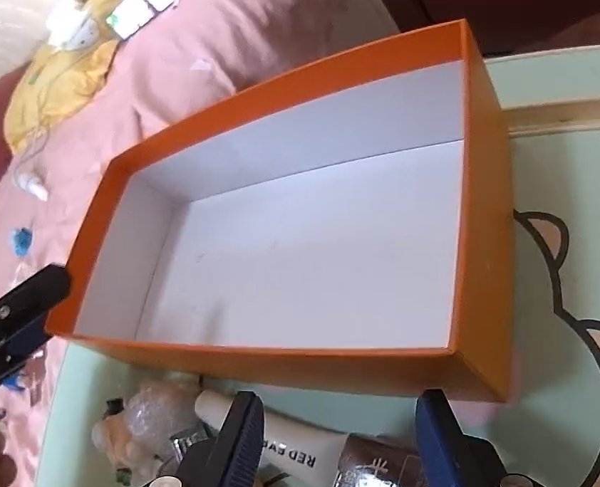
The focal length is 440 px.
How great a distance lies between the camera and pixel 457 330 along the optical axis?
90mm

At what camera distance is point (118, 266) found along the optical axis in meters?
0.278

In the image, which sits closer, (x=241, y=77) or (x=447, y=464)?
(x=447, y=464)

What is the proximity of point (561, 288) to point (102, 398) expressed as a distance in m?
0.297

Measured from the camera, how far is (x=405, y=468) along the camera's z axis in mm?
125

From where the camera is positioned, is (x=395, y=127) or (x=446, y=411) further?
(x=395, y=127)

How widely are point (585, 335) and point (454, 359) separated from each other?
76mm

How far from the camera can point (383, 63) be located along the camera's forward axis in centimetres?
17.1

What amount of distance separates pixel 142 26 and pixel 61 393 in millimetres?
726

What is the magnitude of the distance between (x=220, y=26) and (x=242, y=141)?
0.395 meters

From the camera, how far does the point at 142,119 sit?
0.525m

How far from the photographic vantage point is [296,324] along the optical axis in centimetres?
20.6

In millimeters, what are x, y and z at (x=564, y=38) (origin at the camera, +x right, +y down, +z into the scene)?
(389, -326, 529)

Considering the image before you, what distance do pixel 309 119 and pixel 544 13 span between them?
0.792 metres

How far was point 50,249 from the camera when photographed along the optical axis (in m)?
0.587

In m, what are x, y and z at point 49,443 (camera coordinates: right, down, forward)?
(-0.222, 0.164, 0.307)

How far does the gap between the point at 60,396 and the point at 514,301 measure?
1.164 ft

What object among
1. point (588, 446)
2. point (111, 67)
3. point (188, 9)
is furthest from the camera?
point (111, 67)

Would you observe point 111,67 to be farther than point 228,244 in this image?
Yes

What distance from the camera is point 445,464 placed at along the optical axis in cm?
8.0

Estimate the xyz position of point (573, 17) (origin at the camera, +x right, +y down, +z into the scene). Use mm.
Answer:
(526, -473, 669)

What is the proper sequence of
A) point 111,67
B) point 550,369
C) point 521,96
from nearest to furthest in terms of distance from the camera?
point 550,369 → point 521,96 → point 111,67

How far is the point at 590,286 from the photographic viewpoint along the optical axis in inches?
5.33
